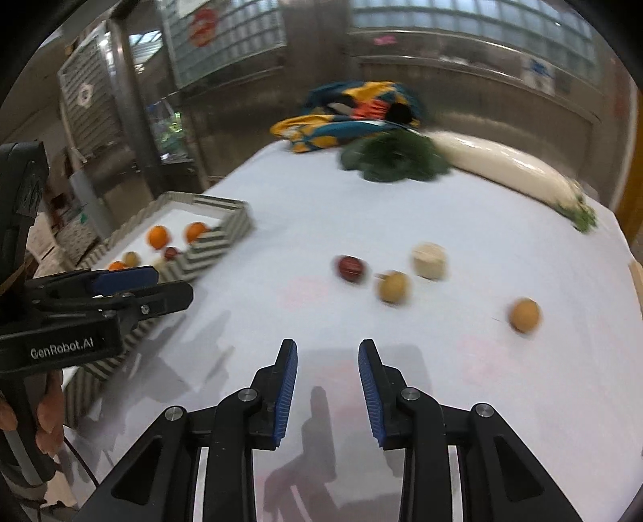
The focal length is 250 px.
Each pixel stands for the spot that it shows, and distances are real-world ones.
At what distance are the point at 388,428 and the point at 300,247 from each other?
0.206 metres

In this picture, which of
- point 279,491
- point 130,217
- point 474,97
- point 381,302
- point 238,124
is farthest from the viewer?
point 130,217

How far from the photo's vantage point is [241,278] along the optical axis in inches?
9.12

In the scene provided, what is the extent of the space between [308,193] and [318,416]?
284 millimetres

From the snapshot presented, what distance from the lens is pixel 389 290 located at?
7.04 inches

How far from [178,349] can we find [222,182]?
36.0 centimetres

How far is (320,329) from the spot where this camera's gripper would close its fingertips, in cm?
5.4

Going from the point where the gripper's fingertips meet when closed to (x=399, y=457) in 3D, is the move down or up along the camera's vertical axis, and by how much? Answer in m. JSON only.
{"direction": "down", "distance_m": 0.065}

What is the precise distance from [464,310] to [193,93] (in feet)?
3.939

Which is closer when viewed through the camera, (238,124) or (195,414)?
(195,414)

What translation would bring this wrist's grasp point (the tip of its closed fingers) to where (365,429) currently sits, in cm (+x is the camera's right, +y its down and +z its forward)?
(2.4, 5.0, 0.2)

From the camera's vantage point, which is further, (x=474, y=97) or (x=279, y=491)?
(x=474, y=97)

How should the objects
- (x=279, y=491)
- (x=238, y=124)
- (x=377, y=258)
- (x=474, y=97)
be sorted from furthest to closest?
(x=238, y=124)
(x=474, y=97)
(x=377, y=258)
(x=279, y=491)

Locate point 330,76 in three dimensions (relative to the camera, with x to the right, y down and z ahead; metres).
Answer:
(0.018, -0.562, 0.490)

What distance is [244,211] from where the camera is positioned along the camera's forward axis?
0.261 meters

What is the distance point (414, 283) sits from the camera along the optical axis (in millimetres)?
202

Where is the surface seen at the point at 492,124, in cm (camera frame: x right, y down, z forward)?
(39.5, -37.7, 38.4)

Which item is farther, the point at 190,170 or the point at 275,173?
the point at 190,170

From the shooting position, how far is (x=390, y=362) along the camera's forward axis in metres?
0.159

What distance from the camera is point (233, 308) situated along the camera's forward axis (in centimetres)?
20.7

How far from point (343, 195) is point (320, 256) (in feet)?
0.405

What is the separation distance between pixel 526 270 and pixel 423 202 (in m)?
0.153

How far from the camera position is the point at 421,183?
12.61 inches

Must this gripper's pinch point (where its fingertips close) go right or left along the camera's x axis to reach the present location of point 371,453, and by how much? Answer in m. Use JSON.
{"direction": "right", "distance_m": 0.027}

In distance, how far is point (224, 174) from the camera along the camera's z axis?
101.8cm

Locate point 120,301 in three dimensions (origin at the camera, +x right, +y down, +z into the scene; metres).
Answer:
(-0.099, 0.008, 0.090)

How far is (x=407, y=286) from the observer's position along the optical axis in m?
0.176
